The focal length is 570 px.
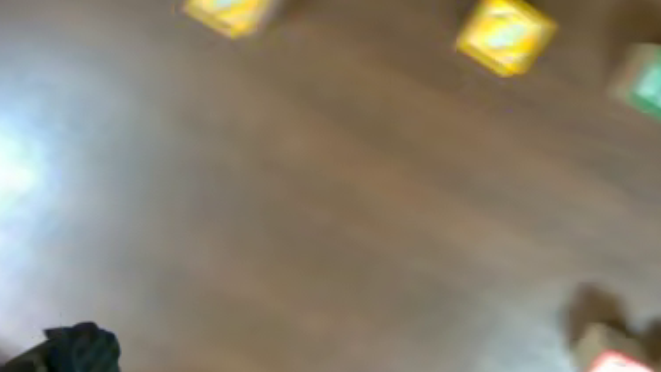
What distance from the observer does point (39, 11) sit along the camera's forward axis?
1.124 ft

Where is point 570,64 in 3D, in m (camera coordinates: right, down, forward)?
(0.128, -0.065, 0.290)

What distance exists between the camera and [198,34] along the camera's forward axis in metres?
0.327

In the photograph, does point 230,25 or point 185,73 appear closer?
point 230,25

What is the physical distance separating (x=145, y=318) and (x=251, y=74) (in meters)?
0.177

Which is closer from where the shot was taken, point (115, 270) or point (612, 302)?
point (612, 302)

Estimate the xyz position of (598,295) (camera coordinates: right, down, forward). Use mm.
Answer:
(158, 65, 326)

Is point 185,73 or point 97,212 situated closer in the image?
point 185,73

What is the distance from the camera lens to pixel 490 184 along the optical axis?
1.045 ft

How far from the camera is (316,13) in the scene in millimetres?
310

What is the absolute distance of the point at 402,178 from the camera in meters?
0.328

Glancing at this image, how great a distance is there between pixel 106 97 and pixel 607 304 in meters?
0.319

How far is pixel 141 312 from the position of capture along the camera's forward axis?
391mm

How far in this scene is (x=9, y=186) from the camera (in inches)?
15.03

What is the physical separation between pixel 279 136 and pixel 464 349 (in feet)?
0.567

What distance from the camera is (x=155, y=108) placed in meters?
0.346

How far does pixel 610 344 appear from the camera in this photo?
312 mm

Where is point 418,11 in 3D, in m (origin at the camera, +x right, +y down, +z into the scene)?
(0.047, -0.093, 0.298)

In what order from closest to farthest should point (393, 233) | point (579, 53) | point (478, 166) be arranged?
point (579, 53), point (478, 166), point (393, 233)

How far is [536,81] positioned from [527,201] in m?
0.069

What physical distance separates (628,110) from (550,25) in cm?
6.3

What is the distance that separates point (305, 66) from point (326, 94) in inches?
0.77

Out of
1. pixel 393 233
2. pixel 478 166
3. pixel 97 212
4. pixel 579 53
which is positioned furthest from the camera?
pixel 97 212
